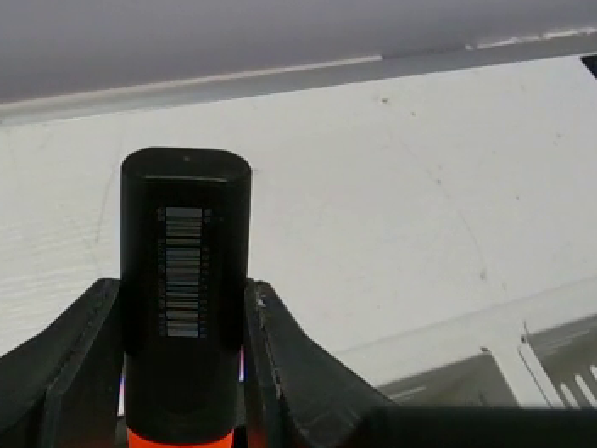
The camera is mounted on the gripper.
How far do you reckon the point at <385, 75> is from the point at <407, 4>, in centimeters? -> Roughly 5.7 cm.
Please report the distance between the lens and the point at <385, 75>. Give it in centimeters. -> Roughly 55.3 cm.
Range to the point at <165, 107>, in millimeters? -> Roughly 471 mm.
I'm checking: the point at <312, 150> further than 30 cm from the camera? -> Yes.
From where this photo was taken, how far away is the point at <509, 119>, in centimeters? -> Roughly 55.3 cm.
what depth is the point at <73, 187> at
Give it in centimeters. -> Roughly 41.5 cm.
